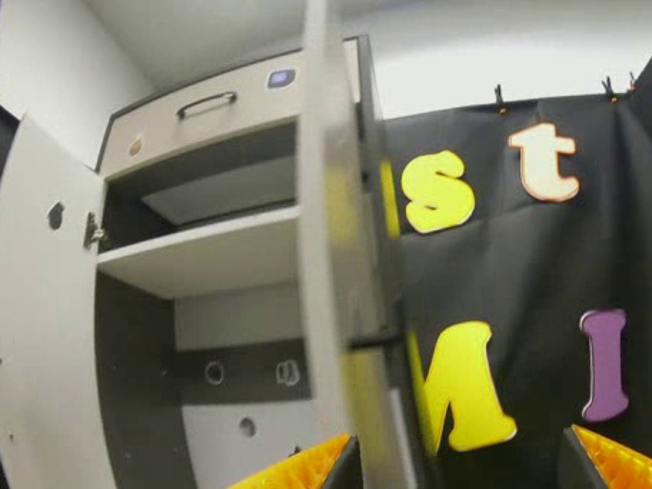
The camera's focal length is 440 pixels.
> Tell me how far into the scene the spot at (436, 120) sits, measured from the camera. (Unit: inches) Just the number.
42.3
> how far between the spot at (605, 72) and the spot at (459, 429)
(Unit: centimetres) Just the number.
126.3
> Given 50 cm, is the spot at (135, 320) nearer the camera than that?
No
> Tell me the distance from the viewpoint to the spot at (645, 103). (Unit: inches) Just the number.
34.6
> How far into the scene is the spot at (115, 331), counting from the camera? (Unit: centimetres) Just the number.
66.4
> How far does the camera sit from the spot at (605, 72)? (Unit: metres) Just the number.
1.052
